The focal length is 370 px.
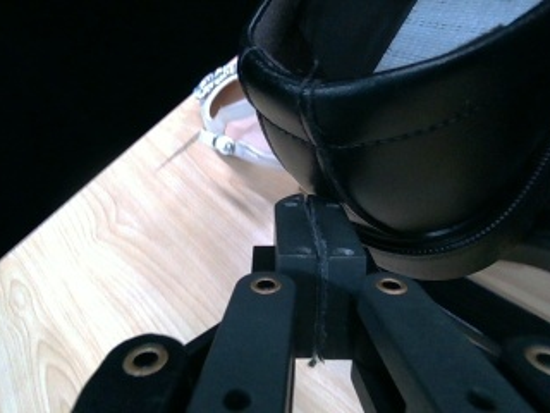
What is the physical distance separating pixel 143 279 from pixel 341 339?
0.924ft

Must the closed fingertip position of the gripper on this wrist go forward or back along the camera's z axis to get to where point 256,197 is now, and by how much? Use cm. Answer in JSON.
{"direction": "forward", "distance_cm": 22.8}

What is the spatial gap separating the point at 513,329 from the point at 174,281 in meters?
0.244

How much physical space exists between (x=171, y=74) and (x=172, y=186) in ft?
2.420

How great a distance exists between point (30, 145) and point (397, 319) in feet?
3.216

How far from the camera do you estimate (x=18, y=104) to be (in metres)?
0.807

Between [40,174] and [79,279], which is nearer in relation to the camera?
[79,279]

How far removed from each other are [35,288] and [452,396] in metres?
0.419

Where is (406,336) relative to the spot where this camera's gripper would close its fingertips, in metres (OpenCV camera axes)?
(0.012, 0.014, -0.053)

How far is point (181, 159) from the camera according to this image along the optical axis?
41.0cm

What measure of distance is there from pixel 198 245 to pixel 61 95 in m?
0.735

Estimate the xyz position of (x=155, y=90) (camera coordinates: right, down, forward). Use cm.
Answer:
(-32.1, -31.2, 100.3)

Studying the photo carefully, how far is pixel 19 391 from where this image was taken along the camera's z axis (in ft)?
1.004

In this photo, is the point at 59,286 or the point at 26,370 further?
the point at 59,286

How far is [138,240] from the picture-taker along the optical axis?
0.361m

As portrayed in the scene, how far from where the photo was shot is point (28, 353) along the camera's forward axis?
1.068ft

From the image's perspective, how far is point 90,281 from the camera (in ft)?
1.150

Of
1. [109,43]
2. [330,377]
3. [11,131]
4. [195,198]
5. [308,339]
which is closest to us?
[308,339]

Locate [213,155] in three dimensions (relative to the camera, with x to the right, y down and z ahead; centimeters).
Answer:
(-6.4, -5.3, 39.5)

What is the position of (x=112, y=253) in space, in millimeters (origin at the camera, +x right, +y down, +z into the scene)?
(-157, 46, 362)

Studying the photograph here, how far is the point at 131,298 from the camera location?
0.322 meters

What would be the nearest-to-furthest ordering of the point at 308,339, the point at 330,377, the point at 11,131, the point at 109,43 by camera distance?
the point at 308,339, the point at 330,377, the point at 11,131, the point at 109,43

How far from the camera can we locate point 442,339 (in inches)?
2.29

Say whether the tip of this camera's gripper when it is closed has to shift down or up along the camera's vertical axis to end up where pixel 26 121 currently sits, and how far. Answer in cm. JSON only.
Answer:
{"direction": "up", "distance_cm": 19.6}

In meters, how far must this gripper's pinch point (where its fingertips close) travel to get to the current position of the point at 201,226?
0.243

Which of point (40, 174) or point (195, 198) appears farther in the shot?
point (40, 174)

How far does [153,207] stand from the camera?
14.98 inches
